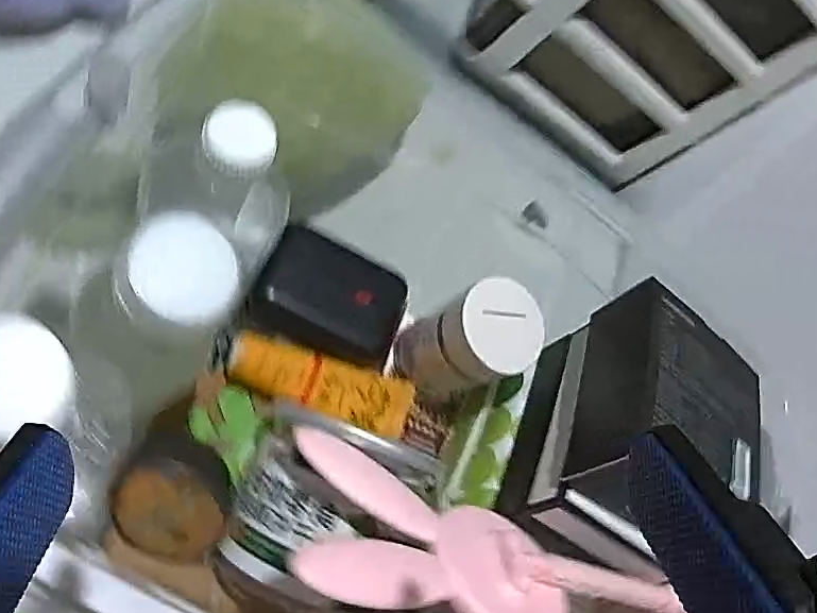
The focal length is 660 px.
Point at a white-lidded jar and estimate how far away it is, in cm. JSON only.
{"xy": [492, 334], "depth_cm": 31.4}
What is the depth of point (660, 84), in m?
0.529
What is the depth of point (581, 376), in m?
0.300
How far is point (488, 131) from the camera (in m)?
0.568
